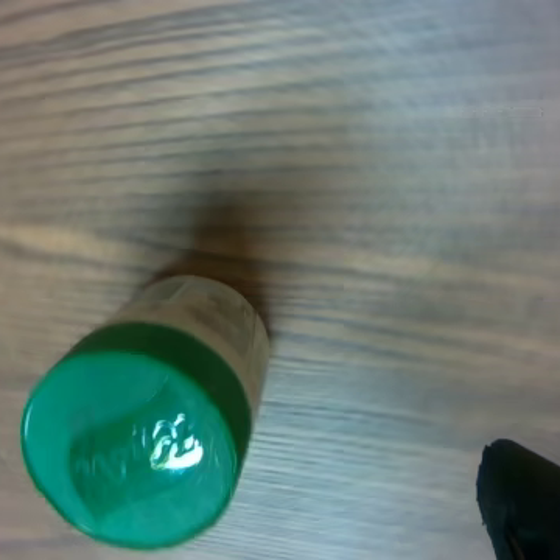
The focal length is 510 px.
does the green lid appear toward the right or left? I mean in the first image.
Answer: left
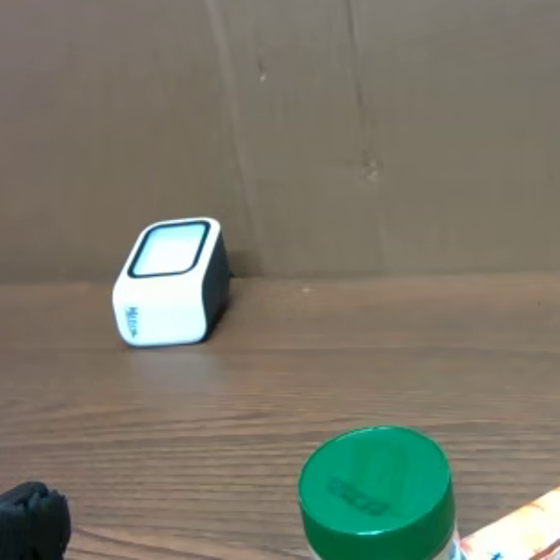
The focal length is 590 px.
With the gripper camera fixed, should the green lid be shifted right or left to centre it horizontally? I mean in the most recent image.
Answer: left
